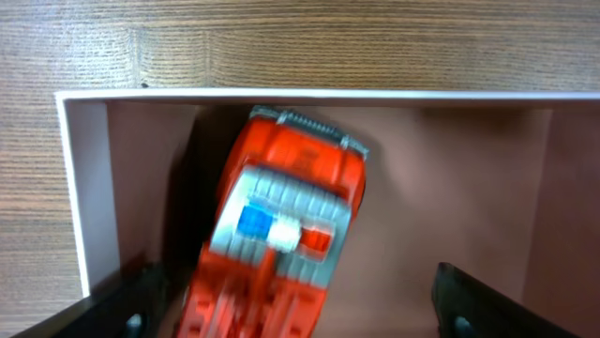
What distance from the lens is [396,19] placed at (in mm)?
150

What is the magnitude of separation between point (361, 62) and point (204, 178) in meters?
0.099

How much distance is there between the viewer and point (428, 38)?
15.2 centimetres

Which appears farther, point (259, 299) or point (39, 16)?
point (39, 16)

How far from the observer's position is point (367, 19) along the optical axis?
15.0 cm

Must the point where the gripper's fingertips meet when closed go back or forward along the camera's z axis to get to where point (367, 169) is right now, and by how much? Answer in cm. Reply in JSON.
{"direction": "forward", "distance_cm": 6.7}

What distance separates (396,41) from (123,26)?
0.135 metres

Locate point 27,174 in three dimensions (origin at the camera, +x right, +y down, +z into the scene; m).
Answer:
(-0.146, 0.002, 0.161)

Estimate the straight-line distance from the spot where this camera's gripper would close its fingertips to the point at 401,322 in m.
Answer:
0.120

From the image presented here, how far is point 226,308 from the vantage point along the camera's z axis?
0.088 m

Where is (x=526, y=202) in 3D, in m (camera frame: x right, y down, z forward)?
(0.127, 0.018, 0.169)

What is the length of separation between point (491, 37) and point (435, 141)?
0.059 meters

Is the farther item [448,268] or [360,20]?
[360,20]

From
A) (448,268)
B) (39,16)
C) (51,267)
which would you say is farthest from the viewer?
(51,267)

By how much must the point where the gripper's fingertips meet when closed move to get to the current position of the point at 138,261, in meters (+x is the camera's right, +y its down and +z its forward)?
(-0.051, -0.005, 0.001)

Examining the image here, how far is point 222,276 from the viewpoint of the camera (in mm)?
88

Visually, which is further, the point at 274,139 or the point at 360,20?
the point at 360,20

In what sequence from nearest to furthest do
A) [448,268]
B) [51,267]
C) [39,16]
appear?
1. [448,268]
2. [39,16]
3. [51,267]

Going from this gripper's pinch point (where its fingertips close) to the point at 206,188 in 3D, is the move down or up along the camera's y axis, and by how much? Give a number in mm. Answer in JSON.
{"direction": "up", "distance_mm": 24}

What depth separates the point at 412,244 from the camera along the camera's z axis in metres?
0.171

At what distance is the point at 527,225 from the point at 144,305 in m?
0.194

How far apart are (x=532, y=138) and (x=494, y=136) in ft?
0.071

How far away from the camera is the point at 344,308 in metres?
0.178

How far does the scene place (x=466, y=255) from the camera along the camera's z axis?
173 mm

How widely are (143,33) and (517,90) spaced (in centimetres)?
19.3

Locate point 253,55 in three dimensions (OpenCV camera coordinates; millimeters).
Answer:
(-23, -57, 152)

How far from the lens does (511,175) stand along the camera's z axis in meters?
0.166
